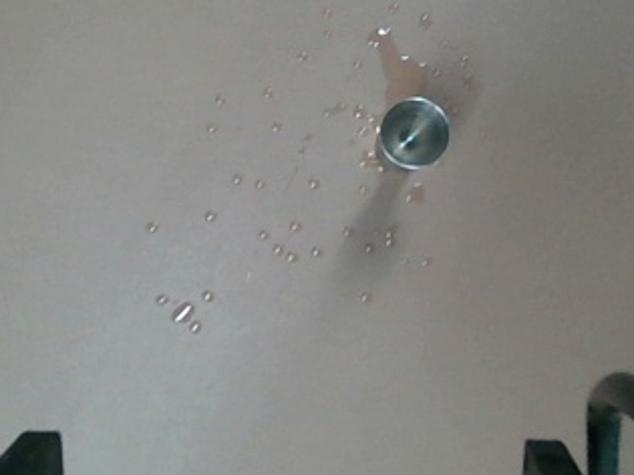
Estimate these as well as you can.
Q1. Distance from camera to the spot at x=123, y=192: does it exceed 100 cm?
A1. no

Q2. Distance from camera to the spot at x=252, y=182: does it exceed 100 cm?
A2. no

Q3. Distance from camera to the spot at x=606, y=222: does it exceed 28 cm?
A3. yes

